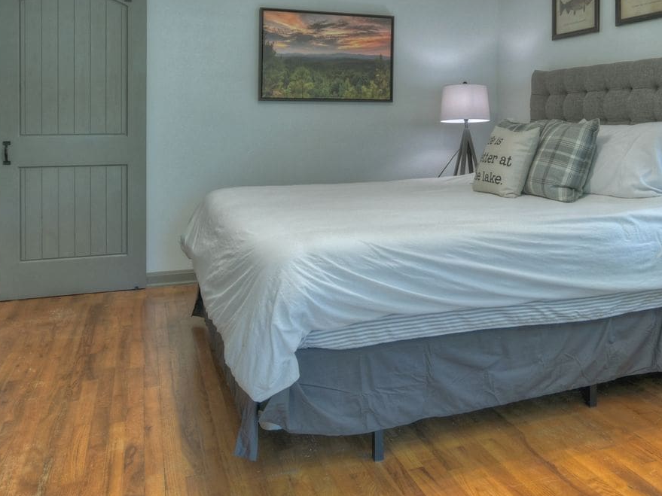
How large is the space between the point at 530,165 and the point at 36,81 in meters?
3.16

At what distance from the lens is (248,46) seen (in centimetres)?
494

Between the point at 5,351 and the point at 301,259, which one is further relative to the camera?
the point at 5,351

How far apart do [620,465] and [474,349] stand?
0.59 m

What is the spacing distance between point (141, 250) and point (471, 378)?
3.06 m

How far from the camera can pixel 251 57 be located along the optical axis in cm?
496

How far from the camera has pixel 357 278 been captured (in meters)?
2.21

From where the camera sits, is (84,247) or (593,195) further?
(84,247)

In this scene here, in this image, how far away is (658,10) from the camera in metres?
3.62

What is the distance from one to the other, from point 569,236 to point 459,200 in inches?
29.6

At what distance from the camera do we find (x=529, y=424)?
2.59m

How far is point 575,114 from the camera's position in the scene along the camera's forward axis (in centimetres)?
420

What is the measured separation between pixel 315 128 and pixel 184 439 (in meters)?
2.97

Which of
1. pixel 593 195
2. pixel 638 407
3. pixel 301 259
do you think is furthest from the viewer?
pixel 593 195

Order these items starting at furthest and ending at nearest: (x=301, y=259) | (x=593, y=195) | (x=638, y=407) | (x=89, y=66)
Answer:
(x=89, y=66) → (x=593, y=195) → (x=638, y=407) → (x=301, y=259)

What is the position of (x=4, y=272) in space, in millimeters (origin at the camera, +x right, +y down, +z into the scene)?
(-1977, 121, 4752)

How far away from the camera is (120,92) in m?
4.78

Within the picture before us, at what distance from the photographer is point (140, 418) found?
2818 mm

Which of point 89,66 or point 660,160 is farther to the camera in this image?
point 89,66

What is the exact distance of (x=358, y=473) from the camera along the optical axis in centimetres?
232

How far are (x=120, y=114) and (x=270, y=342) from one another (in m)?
3.14

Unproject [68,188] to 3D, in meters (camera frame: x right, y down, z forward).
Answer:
(-1.64, -0.41, 4.81)

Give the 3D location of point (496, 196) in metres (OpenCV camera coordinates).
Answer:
(0.81, -0.25, 3.31)
